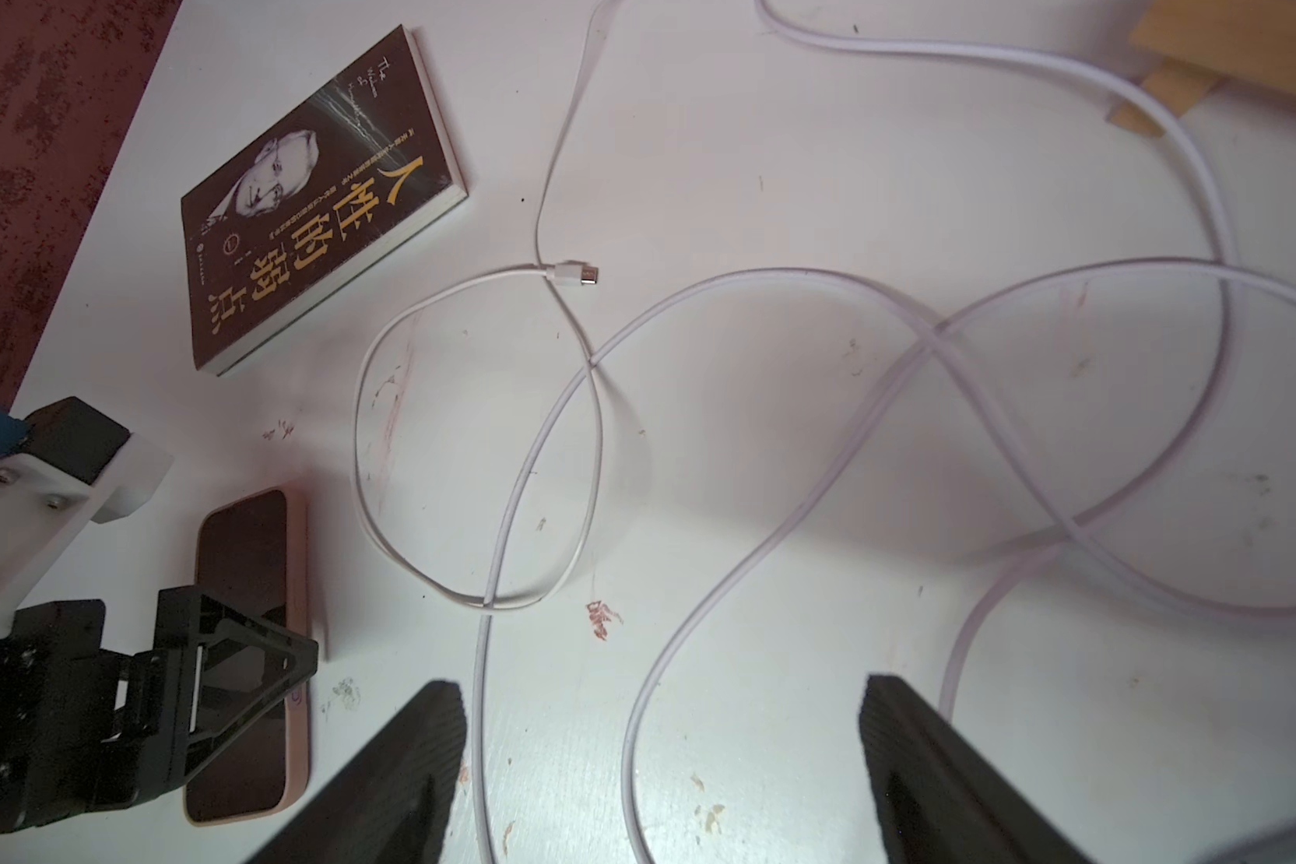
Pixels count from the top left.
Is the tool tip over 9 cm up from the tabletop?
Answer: Yep.
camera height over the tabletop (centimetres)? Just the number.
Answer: 22.5
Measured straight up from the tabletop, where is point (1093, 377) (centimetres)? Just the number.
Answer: 0.0
